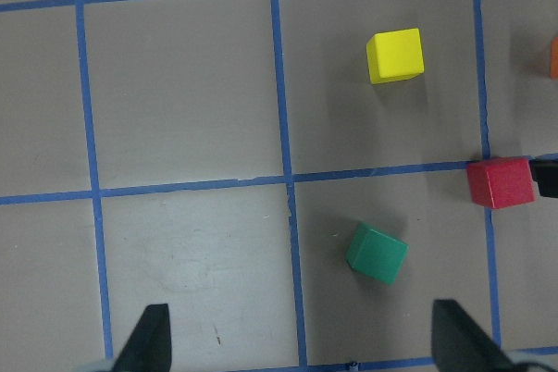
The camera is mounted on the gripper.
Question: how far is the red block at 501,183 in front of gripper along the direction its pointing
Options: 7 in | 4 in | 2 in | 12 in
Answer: 12 in

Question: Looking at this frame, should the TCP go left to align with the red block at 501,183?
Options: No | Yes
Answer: No

